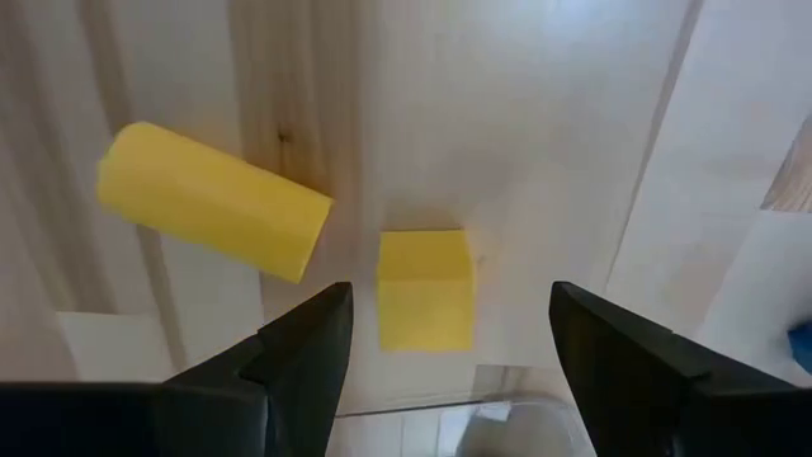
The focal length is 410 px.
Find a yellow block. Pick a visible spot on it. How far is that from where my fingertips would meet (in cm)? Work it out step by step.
Where the fingertips would meet: pixel (450, 301), depth ≈ 10.9 cm
Yellow block: pixel (184, 189), depth ≈ 11.6 cm
Forward = object depth - fingertip depth = 11.6 - 10.9 = 0.7 cm
Right of the fingertips ≈ -7.4 cm
Down from the fingertips ≈ -3.0 cm
Straight-line distance = sqrt(forward^2 + right^2 + down^2) = sqrt(0.7^2 + (-7.4)^2 + (-3.0)^2) = 8.0 cm
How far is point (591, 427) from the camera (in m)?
0.085
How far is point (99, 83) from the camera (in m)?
0.127
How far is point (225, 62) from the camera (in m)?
0.123
